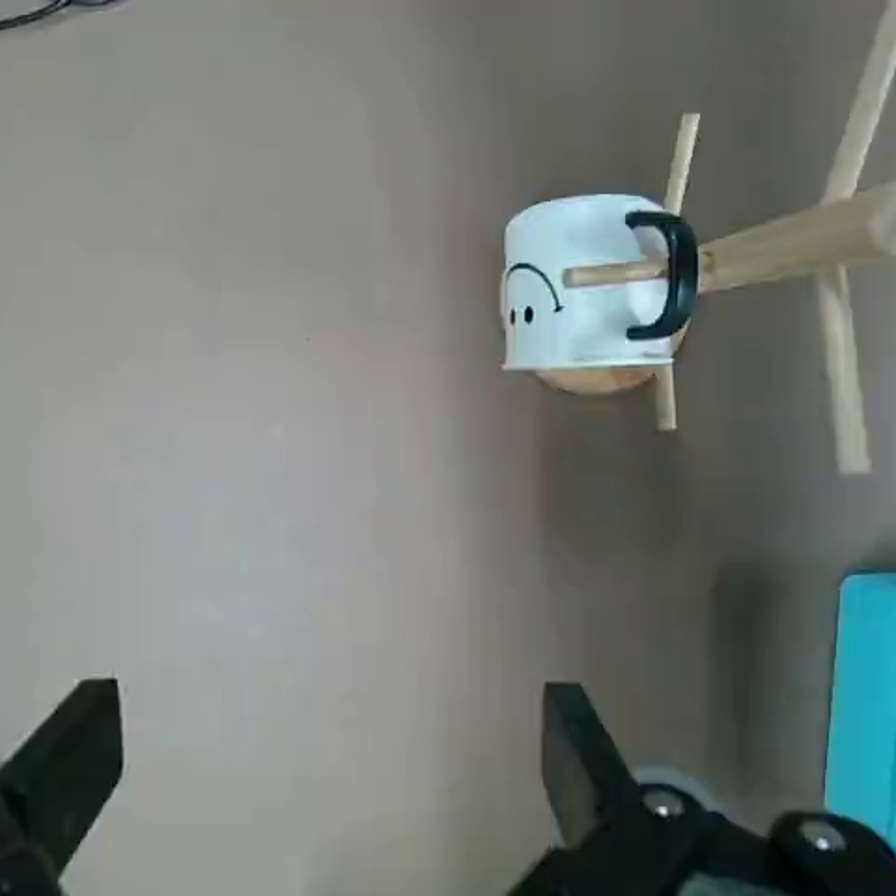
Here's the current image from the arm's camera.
Aiming the end effector at the mug at pixel (587,310) requires, in the camera image, a move up.
The arm's lateral step to align the jaws with the mug at pixel (587,310) is 10.6 centimeters to the right.
The range from the camera to the mug at pixel (587,310) is 34.4 centimeters.
